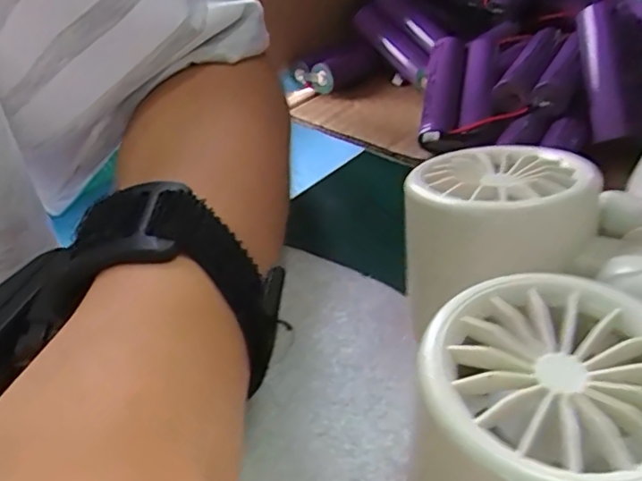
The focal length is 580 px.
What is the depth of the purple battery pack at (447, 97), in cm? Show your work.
Edges: (453, 37), (435, 141)
Actual span ≈ 5.4 cm
Span in pixels = √((453 − 435)² + (141 − 37)²) = 106 px
Depth = focal length × actual span / span in pixels = 580 × 5.4 / 106 = 29.5 cm
